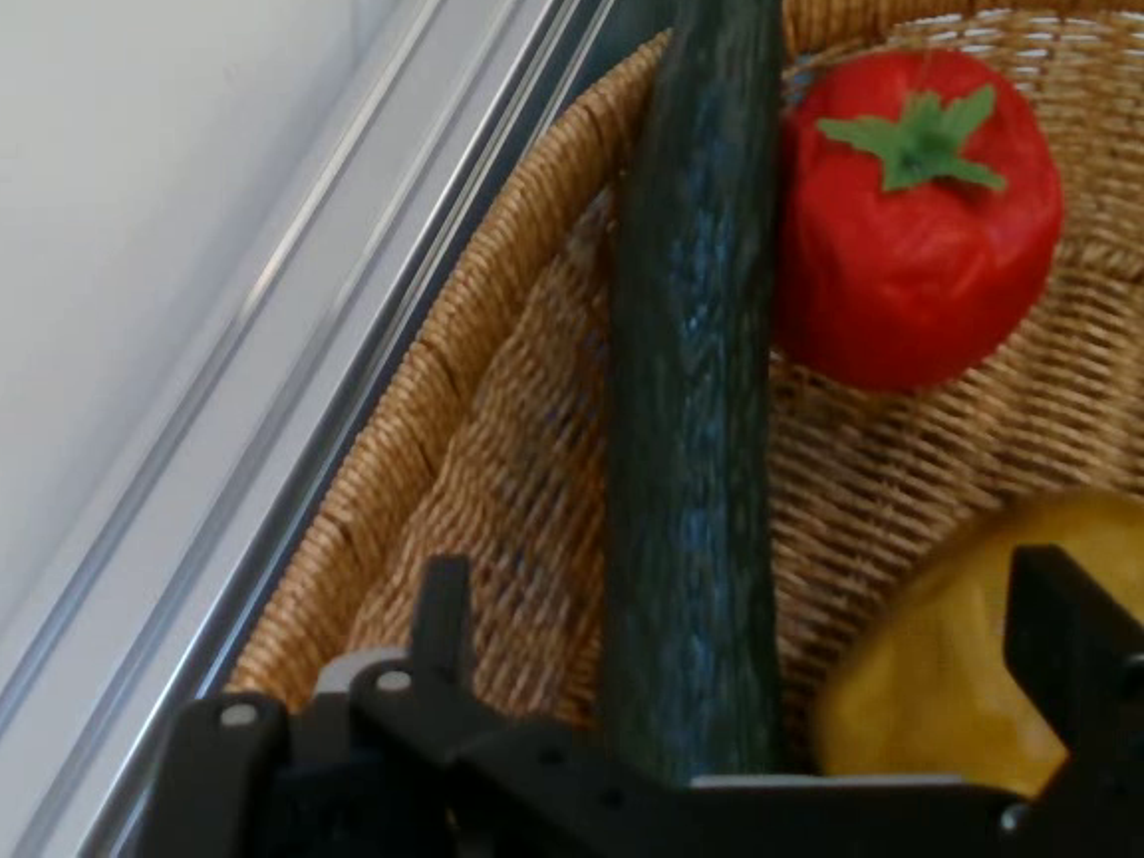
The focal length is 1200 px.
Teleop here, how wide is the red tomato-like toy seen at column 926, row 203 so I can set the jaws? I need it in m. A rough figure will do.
Probably around 0.06 m.
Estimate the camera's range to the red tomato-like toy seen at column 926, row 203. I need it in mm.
257 mm or so.
